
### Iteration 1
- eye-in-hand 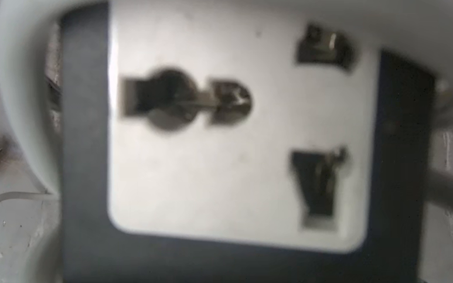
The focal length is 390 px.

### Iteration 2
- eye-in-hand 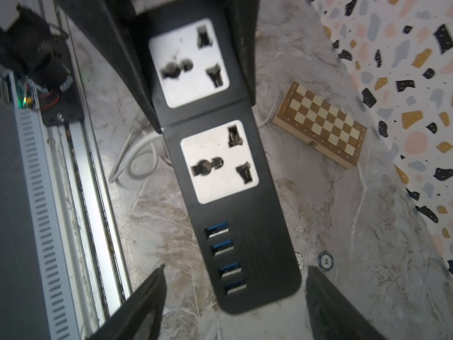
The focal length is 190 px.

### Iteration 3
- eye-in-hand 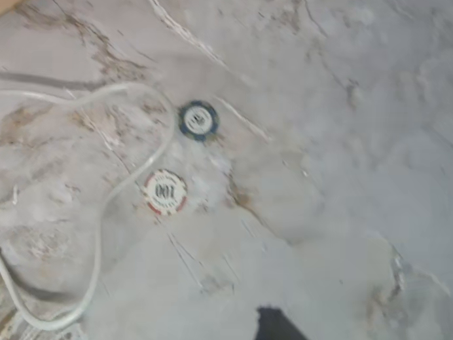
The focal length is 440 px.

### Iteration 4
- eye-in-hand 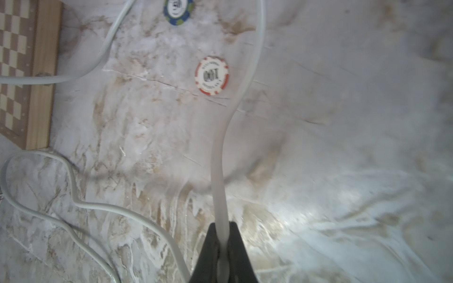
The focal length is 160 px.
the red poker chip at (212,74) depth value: 7.0 inches
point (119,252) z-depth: 9.9 inches
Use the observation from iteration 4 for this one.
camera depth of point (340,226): 5.7 inches
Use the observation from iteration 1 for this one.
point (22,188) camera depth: 18.1 inches
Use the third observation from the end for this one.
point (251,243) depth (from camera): 3.6 inches
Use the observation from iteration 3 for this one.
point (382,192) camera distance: 18.5 inches
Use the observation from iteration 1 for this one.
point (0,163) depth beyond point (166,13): 16.3 inches
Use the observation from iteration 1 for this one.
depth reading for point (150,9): 2.0 inches
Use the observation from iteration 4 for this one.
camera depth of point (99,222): 10.3 inches
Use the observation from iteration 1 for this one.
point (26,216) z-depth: 17.7 inches
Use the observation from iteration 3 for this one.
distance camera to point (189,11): 19.2 inches
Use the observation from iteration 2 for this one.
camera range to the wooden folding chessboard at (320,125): 19.0 inches
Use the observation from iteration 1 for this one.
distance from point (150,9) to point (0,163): 19.2 inches
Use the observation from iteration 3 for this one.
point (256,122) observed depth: 18.3 inches
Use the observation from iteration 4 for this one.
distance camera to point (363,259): 5.6 inches
